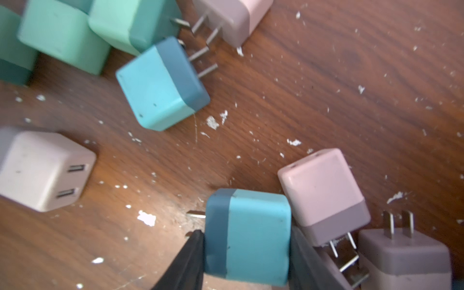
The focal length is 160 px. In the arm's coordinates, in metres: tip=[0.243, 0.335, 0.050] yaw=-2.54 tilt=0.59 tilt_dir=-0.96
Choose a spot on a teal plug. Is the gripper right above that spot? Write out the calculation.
Teal plug: pixel (258, 226)
Where the gripper would land: (240, 238)
Error right in the picture ~ 0.011 m
Error up in the picture ~ 0.008 m
Picture right, in the arm's axes = (cos(yaw), sin(yaw)) = (cos(-2.54), sin(-2.54)) = (-0.824, -0.566)
Picture up, in the arm's axes = (-sin(yaw), cos(yaw)) = (0.566, -0.824)
Move = error right * picture right + error up * picture up = 0.011 * (-0.824, -0.566) + 0.008 * (0.566, -0.824) = (-0.005, -0.013) m
New position = tip + move = (0.243, 0.335) + (-0.005, -0.013) = (0.238, 0.322) m
Distance to move = sqrt((-0.005)**2 + (-0.013)**2) = 0.014 m
Lined up (within 0.02 m)? 0.014 < 0.02, so yes
